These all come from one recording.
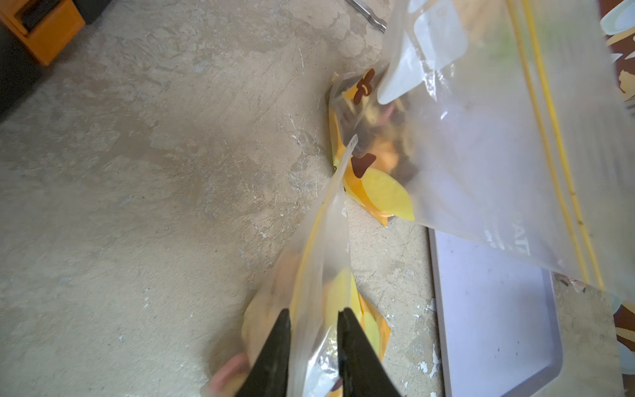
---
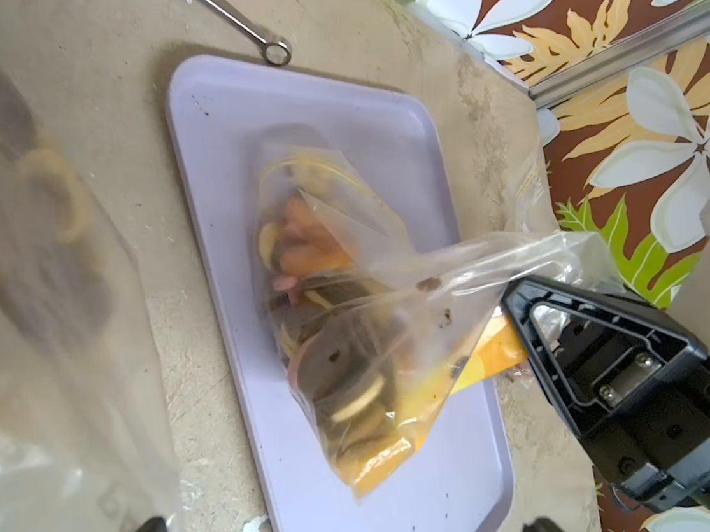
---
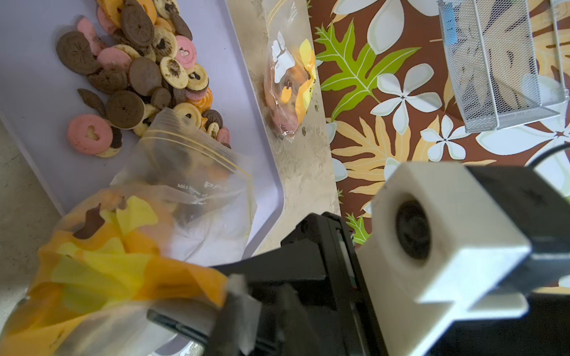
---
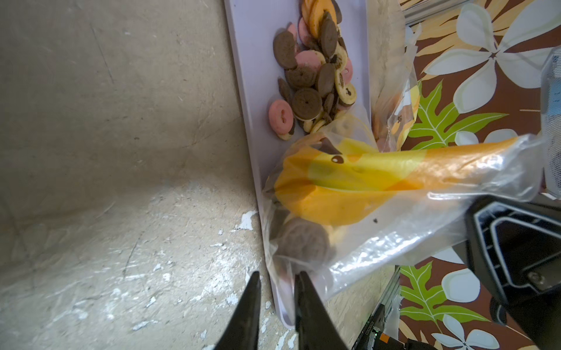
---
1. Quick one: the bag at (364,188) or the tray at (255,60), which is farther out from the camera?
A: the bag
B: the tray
B: the tray
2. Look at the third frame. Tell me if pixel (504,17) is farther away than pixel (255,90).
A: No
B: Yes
B: Yes
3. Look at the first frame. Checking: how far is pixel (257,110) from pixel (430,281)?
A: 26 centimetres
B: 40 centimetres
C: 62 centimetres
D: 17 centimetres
A: 26 centimetres
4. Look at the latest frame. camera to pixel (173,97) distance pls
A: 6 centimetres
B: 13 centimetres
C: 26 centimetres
B: 13 centimetres
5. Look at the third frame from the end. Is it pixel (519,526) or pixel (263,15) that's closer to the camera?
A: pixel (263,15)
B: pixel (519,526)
A: pixel (263,15)
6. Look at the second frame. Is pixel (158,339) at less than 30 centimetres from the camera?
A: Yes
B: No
A: Yes
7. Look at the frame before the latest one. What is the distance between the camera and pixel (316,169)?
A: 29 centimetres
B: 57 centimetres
B: 57 centimetres
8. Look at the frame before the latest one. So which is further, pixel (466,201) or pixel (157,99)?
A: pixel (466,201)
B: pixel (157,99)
B: pixel (157,99)
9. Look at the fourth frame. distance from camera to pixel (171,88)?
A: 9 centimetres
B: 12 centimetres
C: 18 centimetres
B: 12 centimetres
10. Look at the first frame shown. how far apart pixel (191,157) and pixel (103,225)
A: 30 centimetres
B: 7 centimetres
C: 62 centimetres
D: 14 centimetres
B: 7 centimetres
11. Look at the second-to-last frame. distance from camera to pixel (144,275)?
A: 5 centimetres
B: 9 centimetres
B: 9 centimetres
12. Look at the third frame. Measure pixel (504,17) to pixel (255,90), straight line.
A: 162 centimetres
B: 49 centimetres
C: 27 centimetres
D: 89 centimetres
B: 49 centimetres
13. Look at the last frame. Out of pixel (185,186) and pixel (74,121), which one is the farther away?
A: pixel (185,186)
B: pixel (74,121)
A: pixel (185,186)
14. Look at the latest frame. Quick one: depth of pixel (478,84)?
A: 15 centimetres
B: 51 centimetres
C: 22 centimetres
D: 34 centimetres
B: 51 centimetres
